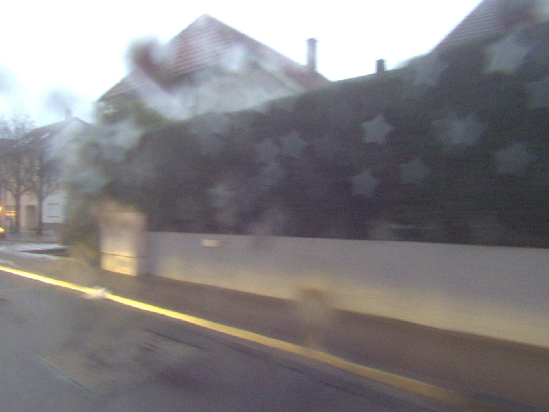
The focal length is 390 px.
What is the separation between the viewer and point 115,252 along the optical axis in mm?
8990

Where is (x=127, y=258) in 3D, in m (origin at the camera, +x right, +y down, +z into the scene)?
(-3.33, 1.14, 8.62)

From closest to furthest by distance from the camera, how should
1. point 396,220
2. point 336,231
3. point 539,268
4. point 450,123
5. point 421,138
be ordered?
point 539,268
point 450,123
point 421,138
point 396,220
point 336,231

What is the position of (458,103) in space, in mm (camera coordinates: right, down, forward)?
(1946, -1059, 4300)

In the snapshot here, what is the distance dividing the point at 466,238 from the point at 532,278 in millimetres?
704

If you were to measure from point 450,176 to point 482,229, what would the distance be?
0.64 meters

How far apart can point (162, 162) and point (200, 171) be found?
1.11 m

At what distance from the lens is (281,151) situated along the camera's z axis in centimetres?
599

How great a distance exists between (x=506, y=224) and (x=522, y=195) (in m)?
0.33

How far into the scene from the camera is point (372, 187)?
5.17 m

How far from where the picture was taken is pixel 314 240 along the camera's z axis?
18.9 feet

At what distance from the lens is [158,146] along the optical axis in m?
7.95

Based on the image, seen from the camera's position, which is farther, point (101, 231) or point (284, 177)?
point (101, 231)

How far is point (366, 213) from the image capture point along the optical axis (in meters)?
5.28

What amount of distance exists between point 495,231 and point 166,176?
5.85m

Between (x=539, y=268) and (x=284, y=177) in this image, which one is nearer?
(x=539, y=268)

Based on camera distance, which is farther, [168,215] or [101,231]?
[101,231]

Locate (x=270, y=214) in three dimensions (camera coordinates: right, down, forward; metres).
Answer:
(-0.07, 0.13, 6.33)

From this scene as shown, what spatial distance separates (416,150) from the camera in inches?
186

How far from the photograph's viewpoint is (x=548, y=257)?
13.0 feet

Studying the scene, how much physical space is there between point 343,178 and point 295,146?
902 millimetres

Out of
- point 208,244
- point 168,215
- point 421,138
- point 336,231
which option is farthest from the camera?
point 168,215

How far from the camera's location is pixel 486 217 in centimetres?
428
